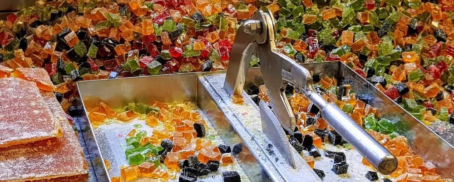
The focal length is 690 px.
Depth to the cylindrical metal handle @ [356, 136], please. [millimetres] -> 800 mm.
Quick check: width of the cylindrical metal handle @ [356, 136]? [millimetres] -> 23 mm.
